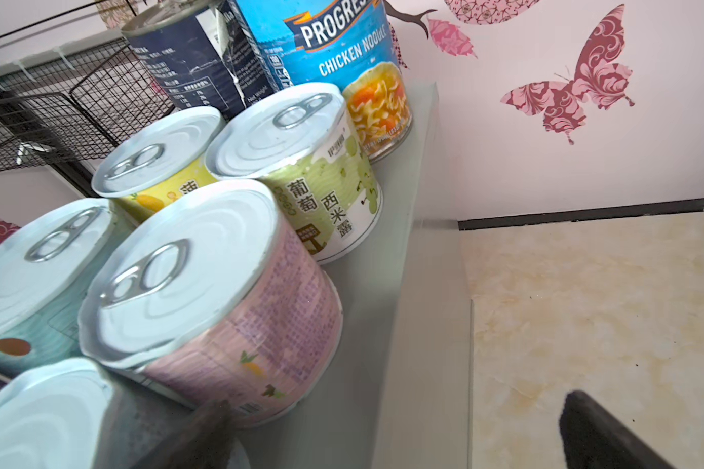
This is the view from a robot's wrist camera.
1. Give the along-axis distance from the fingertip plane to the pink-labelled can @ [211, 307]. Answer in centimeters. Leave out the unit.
2.0
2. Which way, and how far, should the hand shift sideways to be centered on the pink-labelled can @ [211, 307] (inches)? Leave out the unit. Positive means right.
-2.1
